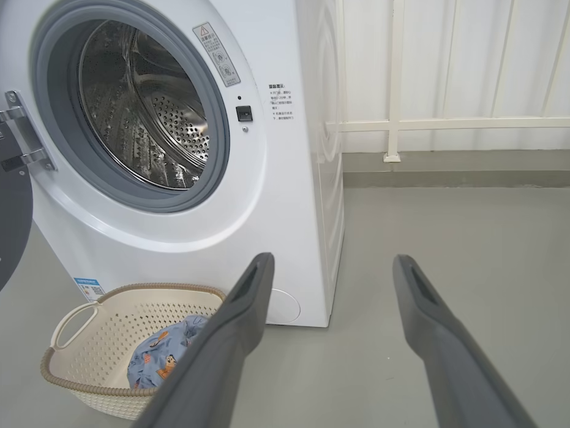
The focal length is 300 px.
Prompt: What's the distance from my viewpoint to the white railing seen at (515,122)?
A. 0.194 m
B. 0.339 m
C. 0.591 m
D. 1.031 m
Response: D. 1.031 m

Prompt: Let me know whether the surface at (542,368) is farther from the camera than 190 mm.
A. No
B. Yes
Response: B. Yes

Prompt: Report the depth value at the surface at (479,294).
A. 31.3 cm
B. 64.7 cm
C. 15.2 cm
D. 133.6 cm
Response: B. 64.7 cm

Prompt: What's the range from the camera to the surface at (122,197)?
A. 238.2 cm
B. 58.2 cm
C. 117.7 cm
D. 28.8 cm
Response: B. 58.2 cm

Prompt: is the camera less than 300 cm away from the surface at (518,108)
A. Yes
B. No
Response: A. Yes

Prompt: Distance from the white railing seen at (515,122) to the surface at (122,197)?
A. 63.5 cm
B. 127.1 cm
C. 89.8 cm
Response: B. 127.1 cm

